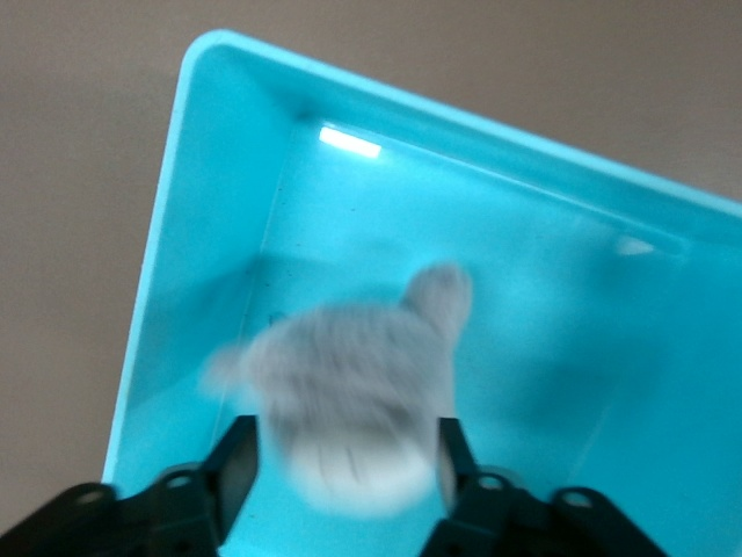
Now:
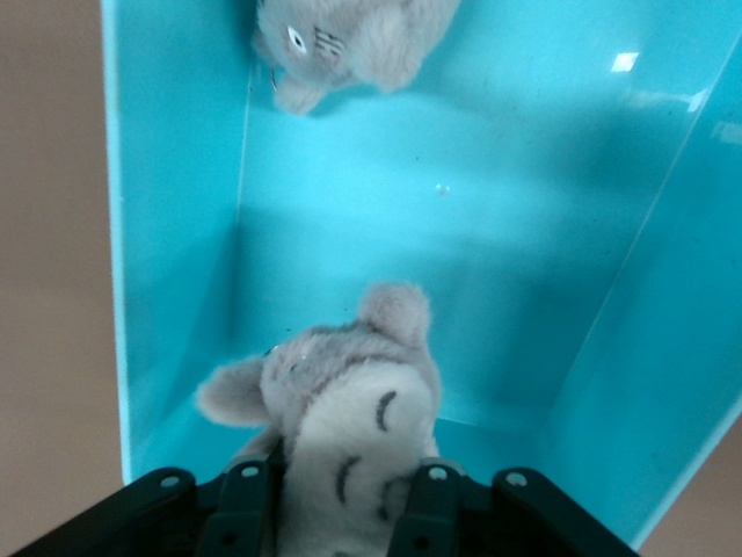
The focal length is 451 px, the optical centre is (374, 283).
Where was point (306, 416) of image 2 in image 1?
moved
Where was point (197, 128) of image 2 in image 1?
[195, 373]
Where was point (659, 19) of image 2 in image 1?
[590, 307]
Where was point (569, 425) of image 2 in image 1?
out of view
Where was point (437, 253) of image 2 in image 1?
hidden
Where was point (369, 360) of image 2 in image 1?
moved
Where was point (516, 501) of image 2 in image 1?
on the gripper
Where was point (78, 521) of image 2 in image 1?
on the gripper
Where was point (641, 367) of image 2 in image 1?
out of view
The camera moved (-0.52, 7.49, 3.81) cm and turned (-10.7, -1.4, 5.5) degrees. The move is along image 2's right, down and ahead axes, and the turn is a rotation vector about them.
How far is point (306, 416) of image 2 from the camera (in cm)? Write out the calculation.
Match in image 1: it moved, so can't triangulate
Estimated depth ≈ 12.0 cm
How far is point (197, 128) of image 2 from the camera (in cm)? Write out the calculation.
Match in image 1: (195, 373)
Lens distortion: small
Without the rotation = (195, 373) rotated by (10.7, 1.4, -5.5) degrees = (217, 303)
Shift in y = 303 - 128 = 175 px
Pixels from centre = 303 - 283 = 20 px
Depth = (focal length × move down - pixels from centre × move ahead) / shift = (451 × 7.49 - 20 × 3.81) / 175 = (3377.99 - 76.2) / 175 = 3301.79 / 175 = 18.9 cm
